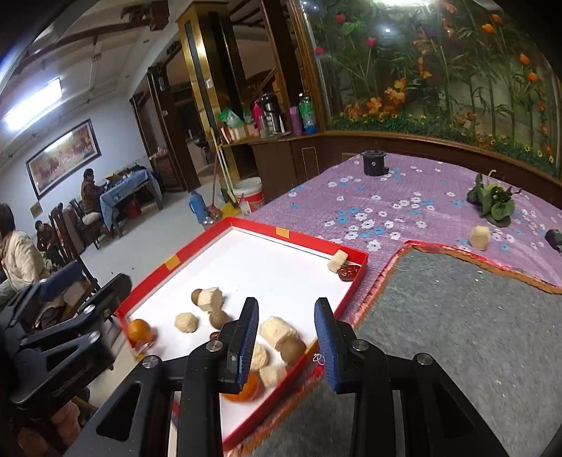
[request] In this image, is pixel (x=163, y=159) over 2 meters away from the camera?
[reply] yes
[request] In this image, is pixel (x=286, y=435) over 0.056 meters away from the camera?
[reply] yes
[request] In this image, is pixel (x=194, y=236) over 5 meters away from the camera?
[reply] no
